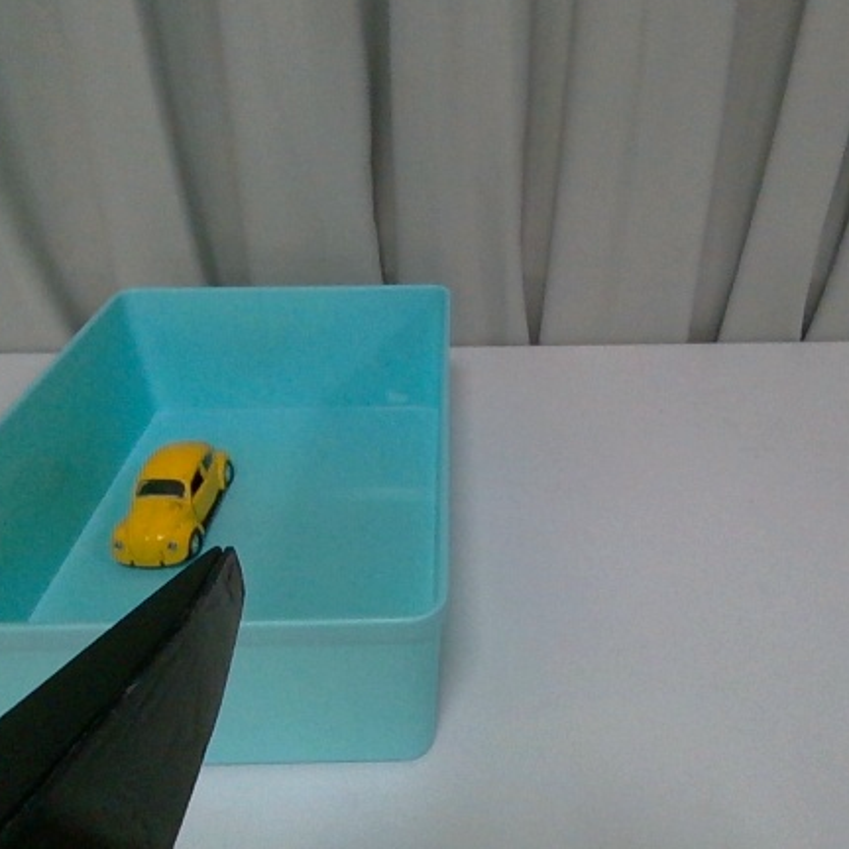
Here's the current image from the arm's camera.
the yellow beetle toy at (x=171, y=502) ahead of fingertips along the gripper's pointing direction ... 27.5 centimeters
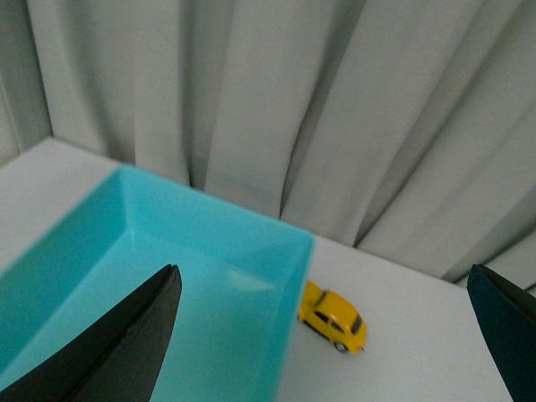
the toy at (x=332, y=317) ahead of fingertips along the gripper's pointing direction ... 20.3 centimeters
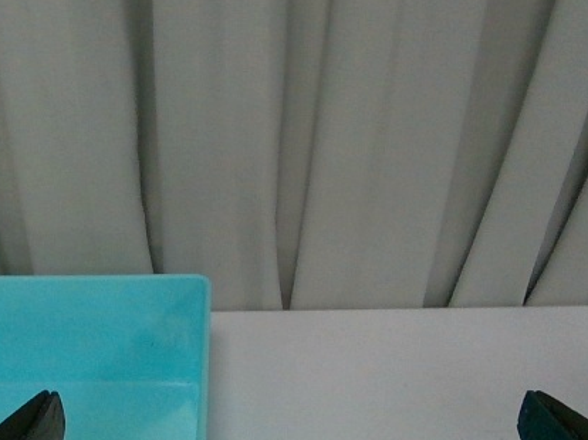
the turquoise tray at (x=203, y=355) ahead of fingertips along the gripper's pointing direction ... 20.3 centimeters
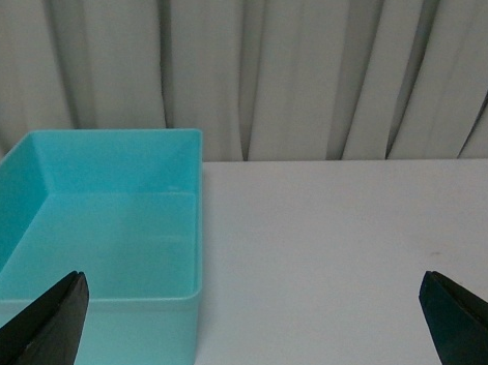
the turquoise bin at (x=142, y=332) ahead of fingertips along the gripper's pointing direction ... 13.5 centimeters
